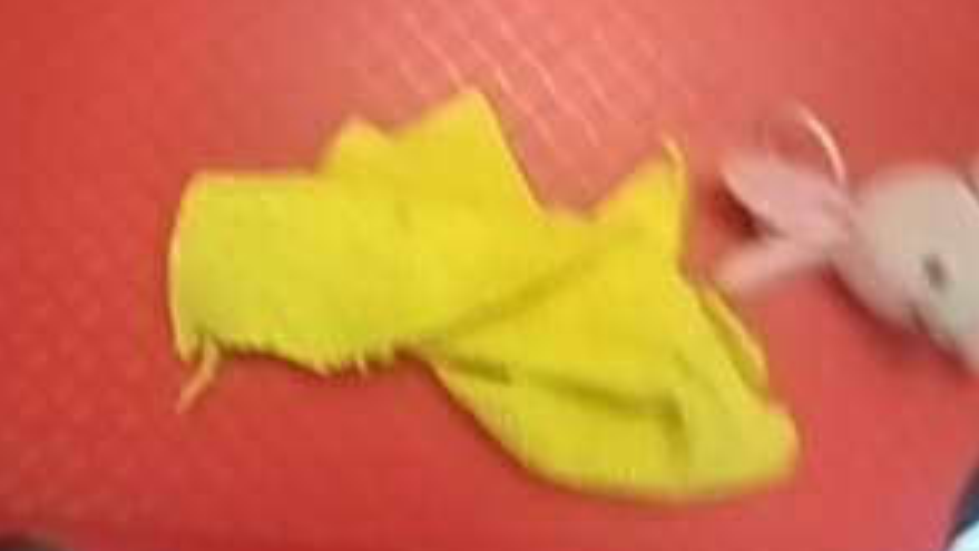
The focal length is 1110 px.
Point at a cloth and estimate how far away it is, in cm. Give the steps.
Location: (552, 318)
Opposite edges: (178, 214), (752, 342)
Span in the image = √((752 − 178)² + (342 − 214)²) = 588 px
Real span ≈ 13.7 cm
Distance = focal length × real span / span in the image = 1110 × 13.7 / 588 = 25.9 cm
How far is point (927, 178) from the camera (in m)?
0.253
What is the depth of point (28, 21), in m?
0.262
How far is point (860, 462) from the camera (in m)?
0.270
